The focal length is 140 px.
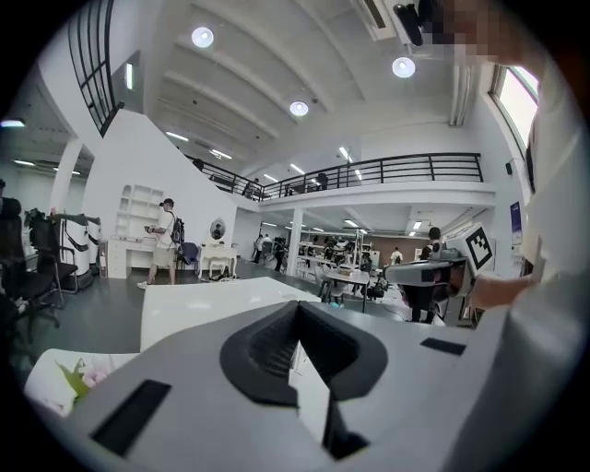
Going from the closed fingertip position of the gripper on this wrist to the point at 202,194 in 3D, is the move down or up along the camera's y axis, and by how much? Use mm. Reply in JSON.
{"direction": "up", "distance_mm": 1100}

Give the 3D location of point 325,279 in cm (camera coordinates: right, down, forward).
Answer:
(47.9, 69.0, 206.9)

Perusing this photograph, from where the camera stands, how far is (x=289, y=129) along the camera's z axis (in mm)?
5255

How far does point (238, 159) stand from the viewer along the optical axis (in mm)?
7261

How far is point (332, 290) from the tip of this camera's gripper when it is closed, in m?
2.336

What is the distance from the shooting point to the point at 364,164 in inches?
140.84

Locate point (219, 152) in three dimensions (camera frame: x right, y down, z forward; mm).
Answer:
(-4050, -4481, 6334)

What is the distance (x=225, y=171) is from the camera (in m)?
4.884

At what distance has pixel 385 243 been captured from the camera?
21.686 feet

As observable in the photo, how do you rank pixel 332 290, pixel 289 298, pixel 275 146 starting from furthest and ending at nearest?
1. pixel 275 146
2. pixel 332 290
3. pixel 289 298

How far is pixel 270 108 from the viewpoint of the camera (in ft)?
13.962

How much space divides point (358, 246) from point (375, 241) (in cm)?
419.3

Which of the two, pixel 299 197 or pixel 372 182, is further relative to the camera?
pixel 299 197

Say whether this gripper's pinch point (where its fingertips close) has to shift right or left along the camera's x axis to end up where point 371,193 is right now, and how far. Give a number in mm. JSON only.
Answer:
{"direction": "right", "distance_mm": 1835}

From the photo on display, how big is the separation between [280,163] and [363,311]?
23.908ft

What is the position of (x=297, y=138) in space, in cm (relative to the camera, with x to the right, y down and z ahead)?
(10.1, -408.7, 518.3)

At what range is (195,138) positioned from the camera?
5281mm

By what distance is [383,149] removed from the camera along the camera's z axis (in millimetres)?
3218

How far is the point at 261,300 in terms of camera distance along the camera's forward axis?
1.095 ft

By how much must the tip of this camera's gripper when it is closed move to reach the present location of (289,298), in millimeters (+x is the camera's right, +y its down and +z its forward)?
(-22, 123, 259)

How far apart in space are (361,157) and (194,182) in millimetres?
4661

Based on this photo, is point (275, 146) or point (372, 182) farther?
point (275, 146)

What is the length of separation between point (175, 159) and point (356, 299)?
558.5 centimetres

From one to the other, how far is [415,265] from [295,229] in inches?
170.23

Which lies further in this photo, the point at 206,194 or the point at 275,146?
the point at 275,146

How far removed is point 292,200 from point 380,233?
16.833ft

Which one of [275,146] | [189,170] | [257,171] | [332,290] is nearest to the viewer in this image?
[332,290]
